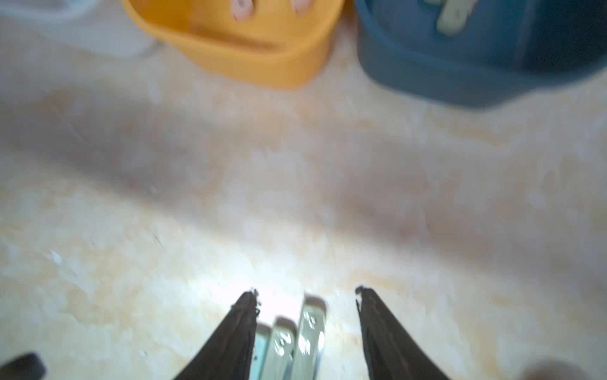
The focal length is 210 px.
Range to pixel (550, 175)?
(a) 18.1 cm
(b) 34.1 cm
a
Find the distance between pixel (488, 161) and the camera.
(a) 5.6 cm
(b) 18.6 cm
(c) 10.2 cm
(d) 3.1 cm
b
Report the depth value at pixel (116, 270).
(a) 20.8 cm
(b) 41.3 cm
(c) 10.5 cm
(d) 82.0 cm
a
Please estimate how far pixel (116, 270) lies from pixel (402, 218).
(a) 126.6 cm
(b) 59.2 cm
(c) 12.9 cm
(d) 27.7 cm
d
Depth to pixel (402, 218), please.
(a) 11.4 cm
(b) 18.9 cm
b
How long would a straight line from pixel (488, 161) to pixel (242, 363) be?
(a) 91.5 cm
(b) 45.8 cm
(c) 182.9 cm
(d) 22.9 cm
d
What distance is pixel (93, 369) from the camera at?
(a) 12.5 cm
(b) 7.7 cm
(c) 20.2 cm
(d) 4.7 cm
c
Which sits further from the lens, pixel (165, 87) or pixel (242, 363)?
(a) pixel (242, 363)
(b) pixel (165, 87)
b
